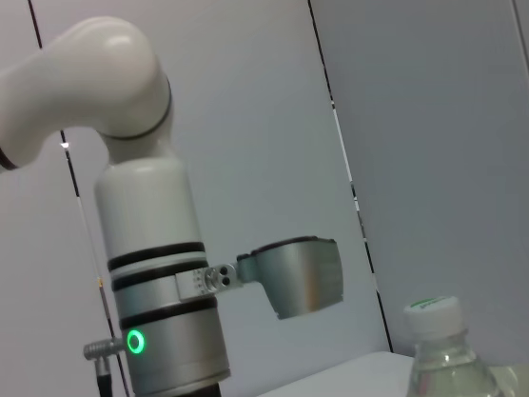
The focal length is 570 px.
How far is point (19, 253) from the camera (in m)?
0.74
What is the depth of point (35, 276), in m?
0.75
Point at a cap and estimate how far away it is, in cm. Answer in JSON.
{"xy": [434, 319], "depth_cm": 31.6}
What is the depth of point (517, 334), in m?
0.66
